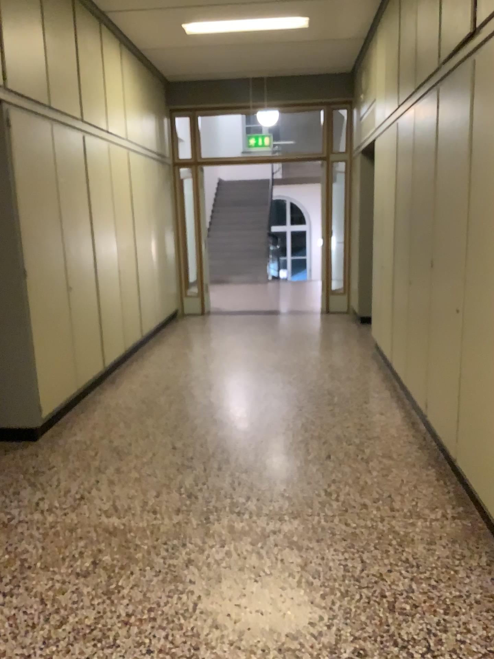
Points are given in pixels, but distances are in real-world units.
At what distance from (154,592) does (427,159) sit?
283 centimetres

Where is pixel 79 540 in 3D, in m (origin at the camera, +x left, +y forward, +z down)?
(0.77, 2.58, 1.02)

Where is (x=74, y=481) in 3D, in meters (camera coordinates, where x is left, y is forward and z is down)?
(0.98, 3.15, 0.91)

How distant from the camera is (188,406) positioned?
434 centimetres

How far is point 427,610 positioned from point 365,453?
1.35m

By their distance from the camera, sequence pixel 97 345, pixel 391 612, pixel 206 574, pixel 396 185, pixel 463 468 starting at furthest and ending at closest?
pixel 97 345, pixel 396 185, pixel 463 468, pixel 206 574, pixel 391 612

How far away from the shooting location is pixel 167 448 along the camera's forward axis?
141 inches

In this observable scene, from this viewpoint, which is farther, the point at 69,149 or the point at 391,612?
the point at 69,149

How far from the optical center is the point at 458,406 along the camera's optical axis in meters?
2.90

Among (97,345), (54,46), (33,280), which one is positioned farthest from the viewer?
(97,345)

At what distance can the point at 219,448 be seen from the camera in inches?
140

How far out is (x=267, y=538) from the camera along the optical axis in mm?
2557

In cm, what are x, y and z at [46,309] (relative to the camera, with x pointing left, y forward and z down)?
(138, 383, -9)

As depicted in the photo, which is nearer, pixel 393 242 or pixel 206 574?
pixel 206 574

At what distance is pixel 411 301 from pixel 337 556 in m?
2.04

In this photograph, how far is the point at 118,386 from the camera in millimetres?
4867

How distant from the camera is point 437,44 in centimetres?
319

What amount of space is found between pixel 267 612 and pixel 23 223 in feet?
8.80

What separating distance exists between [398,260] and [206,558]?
9.23 ft

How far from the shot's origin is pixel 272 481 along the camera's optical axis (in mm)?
3088

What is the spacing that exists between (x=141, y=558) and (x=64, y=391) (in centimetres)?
202

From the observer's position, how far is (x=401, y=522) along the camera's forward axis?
8.69 ft

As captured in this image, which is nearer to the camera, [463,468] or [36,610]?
[36,610]
